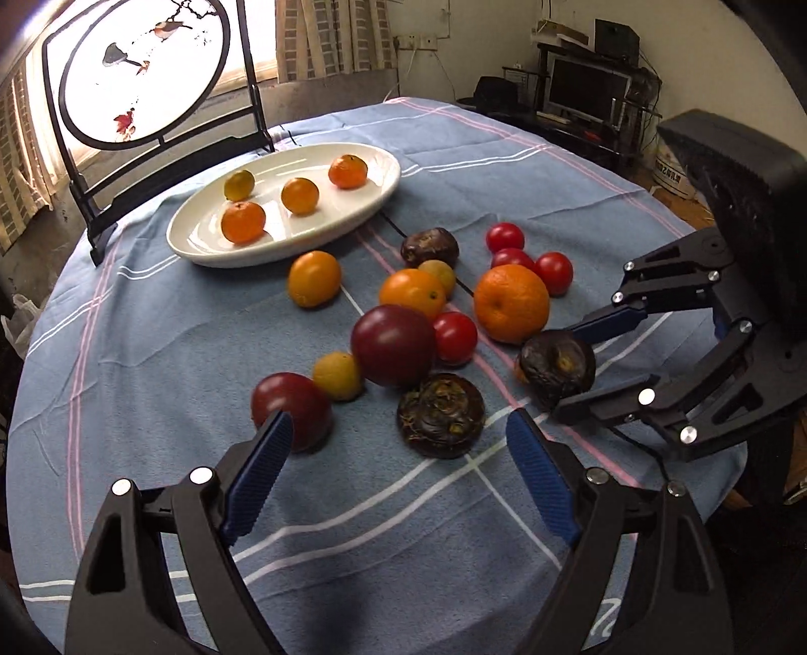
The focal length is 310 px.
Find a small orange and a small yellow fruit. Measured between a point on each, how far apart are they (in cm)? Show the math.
Small orange: pixel (410, 287), depth ≈ 16.8 cm
Small yellow fruit: pixel (337, 376), depth ≈ 15.0 cm
Difference in the image plane ≈ 5.9 cm
Depth difference = 16.8 - 15.0 = 1.8 cm
Total distance = √(difference in the image plane² + depth difference²) = √(5.9² + 1.8²) = 6.2 cm
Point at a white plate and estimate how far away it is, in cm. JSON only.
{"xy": [194, 235], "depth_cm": 26.5}
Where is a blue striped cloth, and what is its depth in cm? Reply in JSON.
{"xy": [373, 549], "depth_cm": 10.9}
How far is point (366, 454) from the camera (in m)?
0.139
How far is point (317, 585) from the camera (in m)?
0.096
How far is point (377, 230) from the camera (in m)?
0.263
